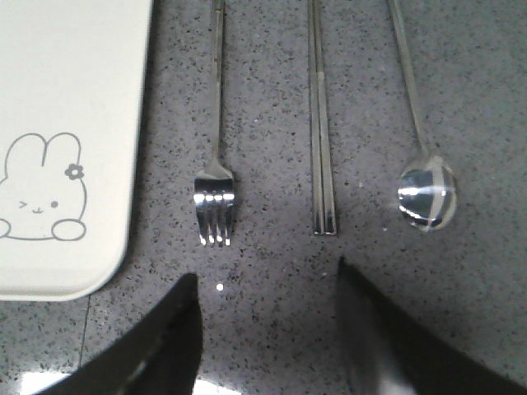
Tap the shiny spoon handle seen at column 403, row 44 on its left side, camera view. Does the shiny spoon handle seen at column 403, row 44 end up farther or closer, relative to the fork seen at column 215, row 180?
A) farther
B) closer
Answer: A)
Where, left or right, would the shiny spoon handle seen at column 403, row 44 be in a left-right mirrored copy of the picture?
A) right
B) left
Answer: B)
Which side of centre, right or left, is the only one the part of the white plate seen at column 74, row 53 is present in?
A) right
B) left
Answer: B)
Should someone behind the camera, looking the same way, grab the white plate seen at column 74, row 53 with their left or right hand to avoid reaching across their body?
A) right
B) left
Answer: B)
